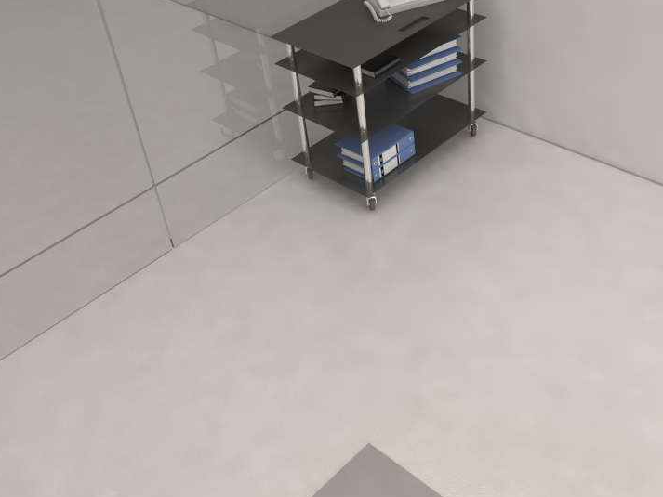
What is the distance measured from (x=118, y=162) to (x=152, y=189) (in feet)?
0.83

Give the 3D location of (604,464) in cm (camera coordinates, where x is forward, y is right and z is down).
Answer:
(296, 98, 77)

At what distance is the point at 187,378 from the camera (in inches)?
138

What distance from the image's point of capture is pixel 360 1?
4157 millimetres

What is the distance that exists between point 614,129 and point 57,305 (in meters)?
2.85

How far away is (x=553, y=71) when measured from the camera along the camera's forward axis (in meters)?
4.23

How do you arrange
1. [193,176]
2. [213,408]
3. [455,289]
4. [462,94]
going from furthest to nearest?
[462,94] > [193,176] > [455,289] > [213,408]

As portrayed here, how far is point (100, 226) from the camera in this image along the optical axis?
379cm

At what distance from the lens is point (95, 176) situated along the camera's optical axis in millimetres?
3654

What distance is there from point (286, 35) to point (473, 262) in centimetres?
141

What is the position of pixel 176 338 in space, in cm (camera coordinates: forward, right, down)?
(369, -68, 40)

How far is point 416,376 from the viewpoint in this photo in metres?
3.36

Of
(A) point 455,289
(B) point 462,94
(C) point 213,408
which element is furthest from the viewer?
(B) point 462,94

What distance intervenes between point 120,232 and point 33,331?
578 mm

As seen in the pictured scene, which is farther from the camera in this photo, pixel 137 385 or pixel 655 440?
pixel 137 385

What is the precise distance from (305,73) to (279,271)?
0.96 metres

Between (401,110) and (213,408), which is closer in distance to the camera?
(213,408)

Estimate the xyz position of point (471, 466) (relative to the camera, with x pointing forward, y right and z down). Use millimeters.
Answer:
(3017, 510, 790)

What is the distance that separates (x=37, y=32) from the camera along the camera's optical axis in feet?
10.5

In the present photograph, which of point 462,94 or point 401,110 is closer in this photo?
point 401,110

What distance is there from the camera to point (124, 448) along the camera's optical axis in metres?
3.27

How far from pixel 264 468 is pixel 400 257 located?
1.26 metres

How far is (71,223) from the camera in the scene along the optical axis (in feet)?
12.0
